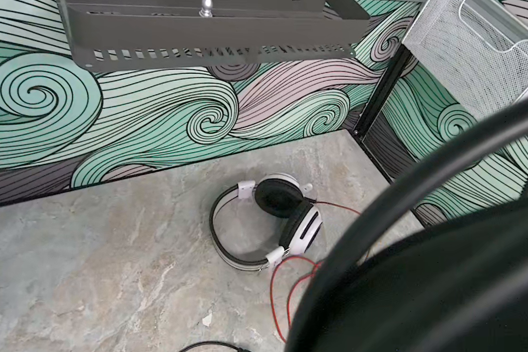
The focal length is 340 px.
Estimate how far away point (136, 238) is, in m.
0.608
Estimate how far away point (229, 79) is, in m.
0.671
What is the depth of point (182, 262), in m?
0.605
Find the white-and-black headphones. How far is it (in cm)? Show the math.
Location: (277, 193)
Endpoints: (246, 180), (281, 260)
Apparent size = √((281 − 246)² + (260 − 180)²) = 87 px
True size ≈ 16.7 cm
Distance from the camera = focal length × true size / apparent size = 340 × 16.7 / 87 = 65.3 cm
